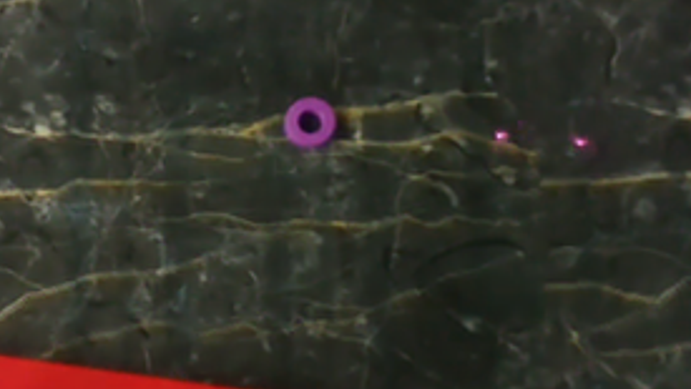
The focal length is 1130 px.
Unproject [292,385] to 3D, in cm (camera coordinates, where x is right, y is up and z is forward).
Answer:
(-2.0, -7.4, 43.8)

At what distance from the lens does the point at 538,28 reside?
1.548 feet

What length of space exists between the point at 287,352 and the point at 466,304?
7.2cm

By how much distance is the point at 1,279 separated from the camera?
42.7 cm

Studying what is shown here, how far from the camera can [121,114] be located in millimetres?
444

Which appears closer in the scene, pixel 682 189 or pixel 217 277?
pixel 217 277

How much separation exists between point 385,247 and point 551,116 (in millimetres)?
85

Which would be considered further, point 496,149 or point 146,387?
point 496,149

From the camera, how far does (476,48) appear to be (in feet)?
1.533

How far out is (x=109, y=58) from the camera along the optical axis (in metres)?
0.446

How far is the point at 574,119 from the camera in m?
0.468

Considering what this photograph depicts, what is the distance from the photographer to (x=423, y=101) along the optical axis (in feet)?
1.513

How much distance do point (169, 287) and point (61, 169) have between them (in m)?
0.063

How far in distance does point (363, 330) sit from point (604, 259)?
9.8 cm

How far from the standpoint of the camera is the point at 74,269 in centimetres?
43.2

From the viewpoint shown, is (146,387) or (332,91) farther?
(332,91)

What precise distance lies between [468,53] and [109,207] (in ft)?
0.513

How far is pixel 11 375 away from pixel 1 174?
0.080 metres

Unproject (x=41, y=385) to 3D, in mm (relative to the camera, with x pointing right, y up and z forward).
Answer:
(-113, -71, 413)

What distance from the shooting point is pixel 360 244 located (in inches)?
17.70

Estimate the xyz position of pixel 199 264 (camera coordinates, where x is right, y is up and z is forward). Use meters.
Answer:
(-0.057, -0.028, 0.440)
